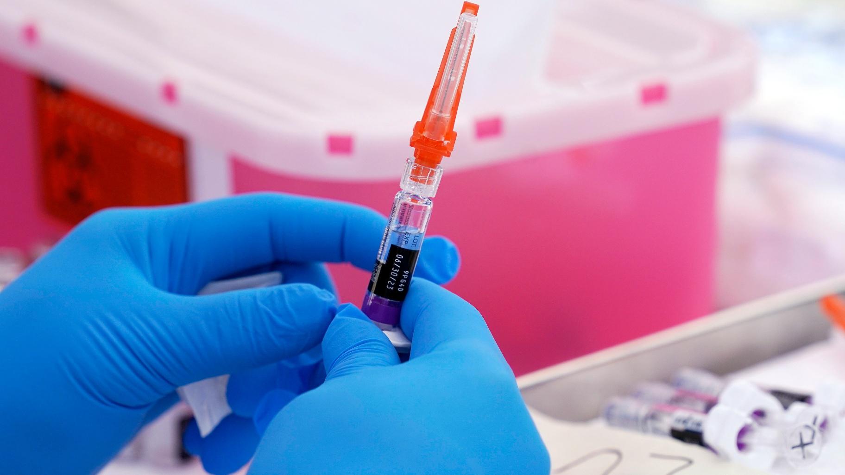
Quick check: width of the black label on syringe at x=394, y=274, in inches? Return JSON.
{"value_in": 0.5}
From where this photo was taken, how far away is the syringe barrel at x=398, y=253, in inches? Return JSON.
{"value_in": 14.6}
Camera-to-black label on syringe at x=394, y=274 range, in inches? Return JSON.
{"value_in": 14.7}
